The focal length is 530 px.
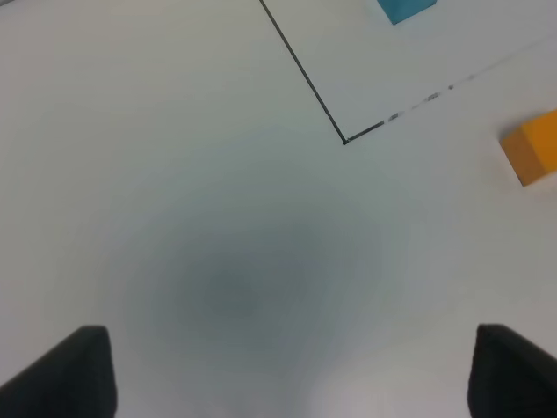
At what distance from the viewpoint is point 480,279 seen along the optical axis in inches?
15.43

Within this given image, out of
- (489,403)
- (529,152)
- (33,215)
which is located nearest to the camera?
(489,403)

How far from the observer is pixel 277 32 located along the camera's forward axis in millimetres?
431

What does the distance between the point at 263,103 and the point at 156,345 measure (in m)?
0.20

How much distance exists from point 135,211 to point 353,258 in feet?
0.55

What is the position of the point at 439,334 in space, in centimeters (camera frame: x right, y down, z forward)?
(11.6, 9.1, 38.5)

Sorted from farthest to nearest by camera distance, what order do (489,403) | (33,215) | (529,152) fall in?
(33,215) > (529,152) > (489,403)

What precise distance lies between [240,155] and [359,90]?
0.352 ft

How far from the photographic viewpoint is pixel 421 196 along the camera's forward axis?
404 mm

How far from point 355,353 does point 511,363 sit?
0.29m

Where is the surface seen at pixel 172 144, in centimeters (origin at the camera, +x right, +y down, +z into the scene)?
(-8.2, -5.0, 41.7)

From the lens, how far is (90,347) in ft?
0.37

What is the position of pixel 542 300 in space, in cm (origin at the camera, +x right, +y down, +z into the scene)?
(19.1, 6.6, 38.8)

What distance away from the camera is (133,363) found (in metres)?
0.39

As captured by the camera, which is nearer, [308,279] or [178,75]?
[308,279]

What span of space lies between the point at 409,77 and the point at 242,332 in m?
0.23

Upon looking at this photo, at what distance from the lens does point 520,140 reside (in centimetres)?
38.2

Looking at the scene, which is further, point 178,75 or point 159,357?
point 178,75

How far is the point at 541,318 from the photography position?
38.6 cm

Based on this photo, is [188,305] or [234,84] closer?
[188,305]

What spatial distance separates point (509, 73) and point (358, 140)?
12.9cm

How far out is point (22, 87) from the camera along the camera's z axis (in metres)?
0.43

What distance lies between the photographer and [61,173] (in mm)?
414
